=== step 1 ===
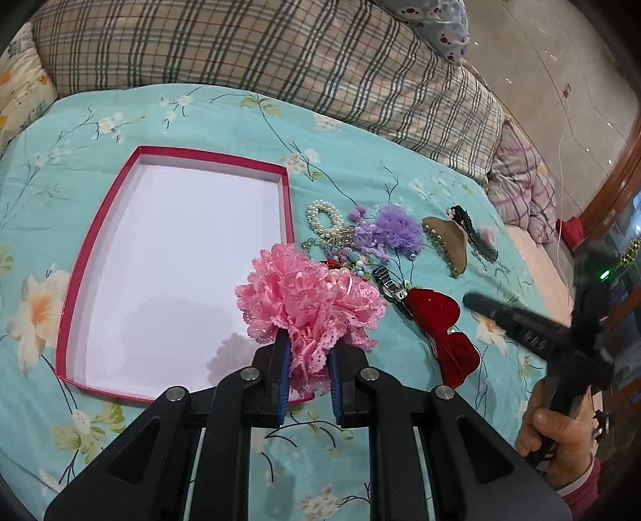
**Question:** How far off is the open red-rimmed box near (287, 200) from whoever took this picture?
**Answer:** I'd estimate 0.296 m.

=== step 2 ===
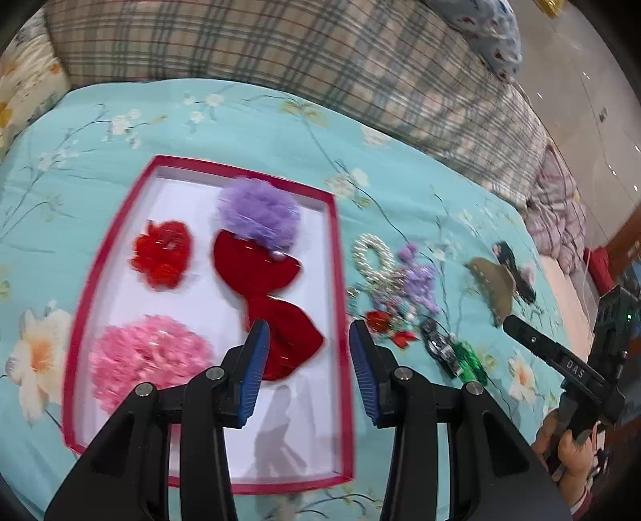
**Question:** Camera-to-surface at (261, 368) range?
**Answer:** Around 0.097 m.

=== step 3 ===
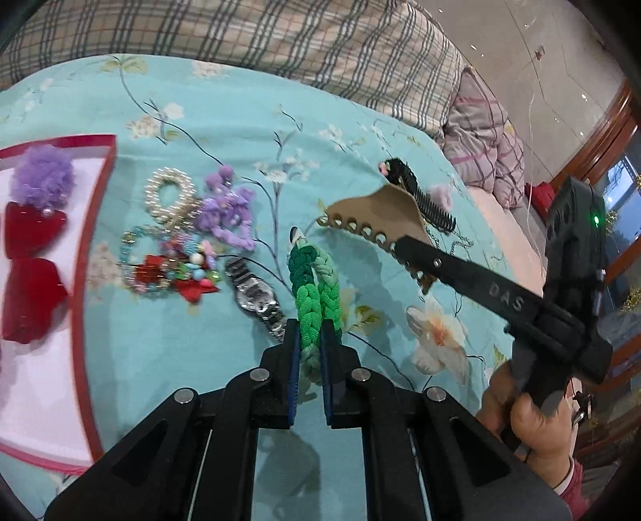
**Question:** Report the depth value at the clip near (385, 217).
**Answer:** 0.199 m, roughly.

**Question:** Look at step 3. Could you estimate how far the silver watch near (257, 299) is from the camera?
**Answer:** Estimated at 0.187 m.

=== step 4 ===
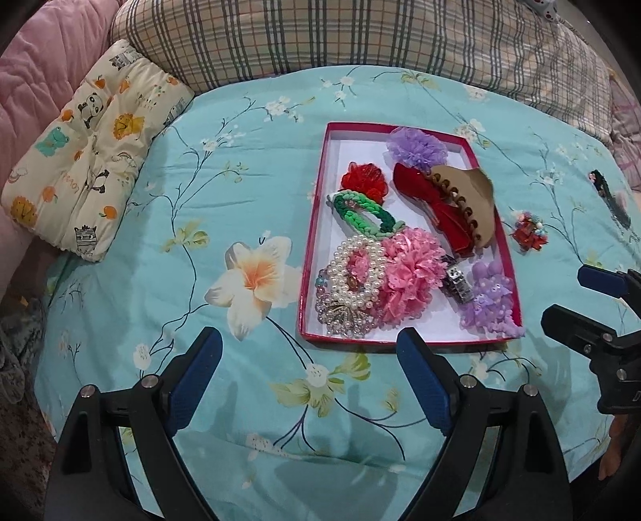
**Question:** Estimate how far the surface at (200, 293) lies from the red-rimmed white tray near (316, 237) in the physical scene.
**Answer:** Just about 0.136 m.

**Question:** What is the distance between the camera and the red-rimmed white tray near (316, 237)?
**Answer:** I'd estimate 0.250 m.

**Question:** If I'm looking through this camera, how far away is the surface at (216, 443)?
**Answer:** I'd estimate 0.152 m.

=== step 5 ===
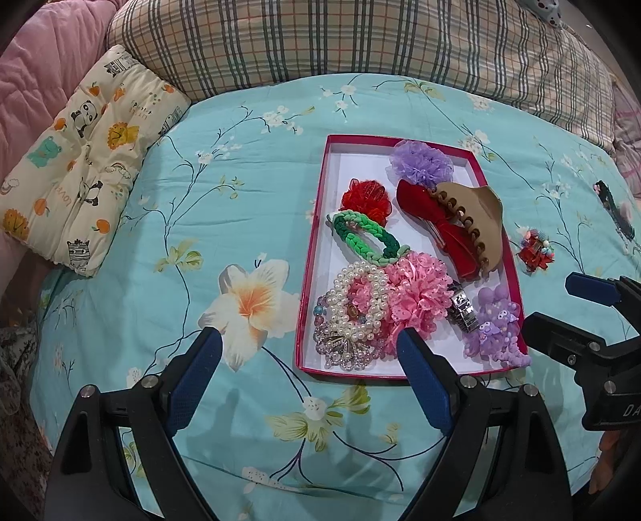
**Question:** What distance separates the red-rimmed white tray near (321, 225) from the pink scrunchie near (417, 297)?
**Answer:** ~0.124 m

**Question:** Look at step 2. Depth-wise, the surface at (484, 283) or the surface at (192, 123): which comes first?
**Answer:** Going with the surface at (192, 123).

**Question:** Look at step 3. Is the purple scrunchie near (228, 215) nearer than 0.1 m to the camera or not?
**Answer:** no

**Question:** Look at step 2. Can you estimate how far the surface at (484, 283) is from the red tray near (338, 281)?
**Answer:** Approximately 0.260 m.

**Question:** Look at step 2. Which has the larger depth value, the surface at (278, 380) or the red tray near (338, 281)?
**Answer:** That's the red tray near (338, 281).

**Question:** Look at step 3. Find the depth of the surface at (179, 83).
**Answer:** Maybe 0.239 m.

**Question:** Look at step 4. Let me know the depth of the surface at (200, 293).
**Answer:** It's roughly 0.245 m from the lens.

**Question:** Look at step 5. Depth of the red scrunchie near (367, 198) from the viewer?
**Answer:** That's 0.245 m.

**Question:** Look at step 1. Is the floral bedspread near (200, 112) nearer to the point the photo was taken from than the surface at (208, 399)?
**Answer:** no

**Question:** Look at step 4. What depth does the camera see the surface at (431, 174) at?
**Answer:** It's 0.258 m away.

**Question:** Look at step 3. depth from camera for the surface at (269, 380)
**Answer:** 0.076 m, roughly.

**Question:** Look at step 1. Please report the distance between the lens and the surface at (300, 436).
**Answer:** Close to 0.164 m.

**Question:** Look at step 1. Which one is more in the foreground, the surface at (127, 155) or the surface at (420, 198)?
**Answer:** Looks like the surface at (127, 155).

